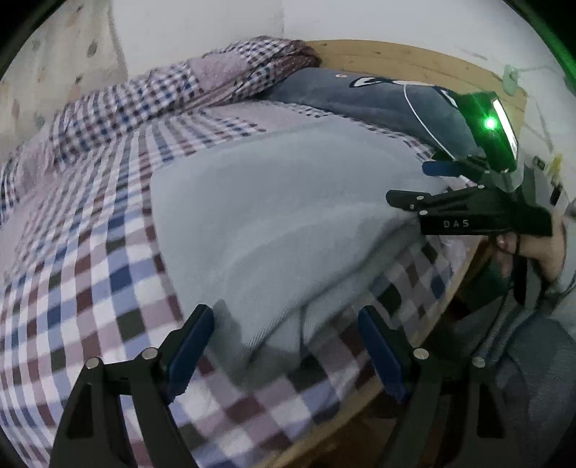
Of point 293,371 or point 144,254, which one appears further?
point 144,254

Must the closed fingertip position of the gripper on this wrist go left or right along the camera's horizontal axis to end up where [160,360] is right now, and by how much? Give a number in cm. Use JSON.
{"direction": "left", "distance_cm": 4.5}

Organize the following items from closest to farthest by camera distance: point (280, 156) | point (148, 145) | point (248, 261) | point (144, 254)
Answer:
point (248, 261) < point (144, 254) < point (280, 156) < point (148, 145)

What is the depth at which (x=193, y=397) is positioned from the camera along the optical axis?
10.3 centimetres

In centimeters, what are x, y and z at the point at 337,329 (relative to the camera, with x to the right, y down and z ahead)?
(3.7, 5.7, 13.9)

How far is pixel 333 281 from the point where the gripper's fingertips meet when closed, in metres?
0.037

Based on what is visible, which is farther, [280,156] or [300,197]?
[280,156]

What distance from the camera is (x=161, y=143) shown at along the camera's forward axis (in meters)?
0.450

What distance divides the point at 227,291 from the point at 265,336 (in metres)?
0.039

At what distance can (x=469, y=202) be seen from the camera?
0.133 meters

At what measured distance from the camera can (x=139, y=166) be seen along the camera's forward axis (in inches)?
14.03

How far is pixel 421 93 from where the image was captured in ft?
1.436

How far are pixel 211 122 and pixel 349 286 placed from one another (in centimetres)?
66.5

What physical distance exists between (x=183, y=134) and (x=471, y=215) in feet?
2.036

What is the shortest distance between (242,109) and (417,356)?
2.903 feet

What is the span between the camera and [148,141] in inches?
18.81

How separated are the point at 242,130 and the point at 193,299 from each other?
19.33 inches

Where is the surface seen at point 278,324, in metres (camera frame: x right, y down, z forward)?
(-0.003, 0.046, 0.125)

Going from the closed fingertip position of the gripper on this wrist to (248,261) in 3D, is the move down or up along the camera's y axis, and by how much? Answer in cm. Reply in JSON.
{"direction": "up", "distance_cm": 2.4}

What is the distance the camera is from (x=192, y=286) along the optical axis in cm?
14.7

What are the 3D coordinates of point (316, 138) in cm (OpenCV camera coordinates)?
(4.8, -15.7, 29.1)

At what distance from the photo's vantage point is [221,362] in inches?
4.52

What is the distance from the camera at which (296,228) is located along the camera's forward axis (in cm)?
16.9

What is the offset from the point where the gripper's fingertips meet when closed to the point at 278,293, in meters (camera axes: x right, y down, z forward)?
(-0.003, -0.006, 0.004)

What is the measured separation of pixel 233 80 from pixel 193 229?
3.010 ft

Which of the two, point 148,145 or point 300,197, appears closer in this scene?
point 300,197

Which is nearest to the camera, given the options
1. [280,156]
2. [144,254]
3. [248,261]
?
[248,261]
